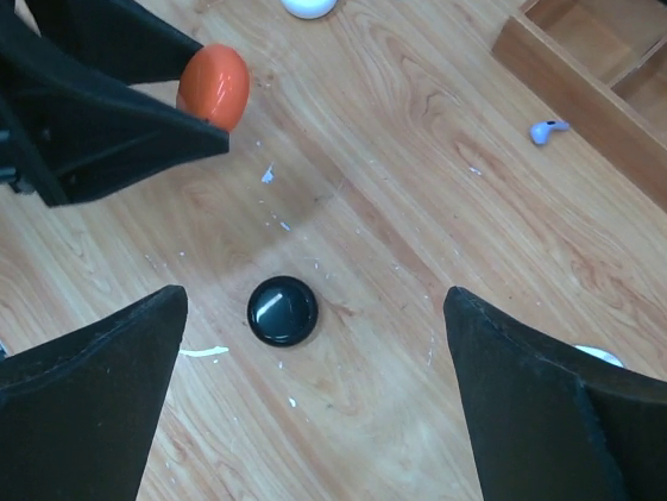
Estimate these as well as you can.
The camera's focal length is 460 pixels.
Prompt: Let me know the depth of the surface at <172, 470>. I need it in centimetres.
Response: It's roughly 31.3 centimetres from the lens.

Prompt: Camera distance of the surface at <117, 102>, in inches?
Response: I'd say 7.0 inches.

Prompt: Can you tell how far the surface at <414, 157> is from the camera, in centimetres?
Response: I'd say 35.7 centimetres.

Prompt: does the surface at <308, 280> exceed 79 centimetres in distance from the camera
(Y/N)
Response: N

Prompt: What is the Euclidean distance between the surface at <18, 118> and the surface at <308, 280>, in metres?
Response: Roughly 0.211 metres in a straight line.

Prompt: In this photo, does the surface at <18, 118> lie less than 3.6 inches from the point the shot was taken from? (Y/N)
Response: N

